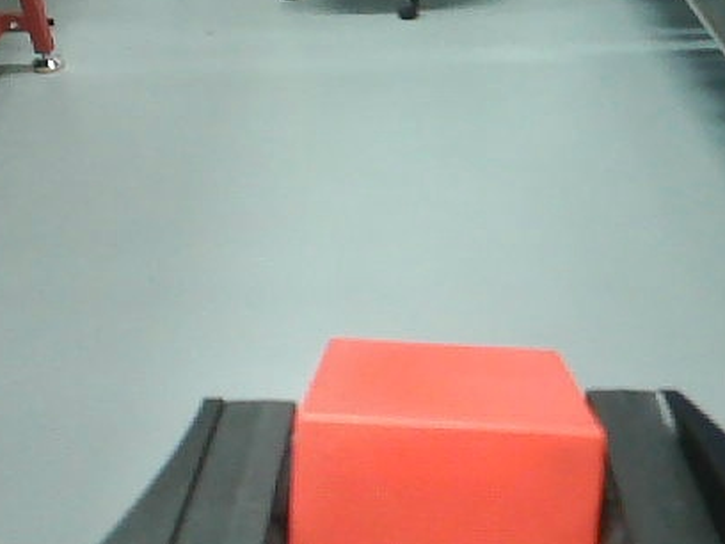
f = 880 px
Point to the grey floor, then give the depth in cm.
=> column 308, row 157, 193 cm
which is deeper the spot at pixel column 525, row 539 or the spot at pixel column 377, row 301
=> spot at pixel column 377, row 301
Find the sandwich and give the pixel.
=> not in this picture
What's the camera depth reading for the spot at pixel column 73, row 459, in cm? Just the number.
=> 134
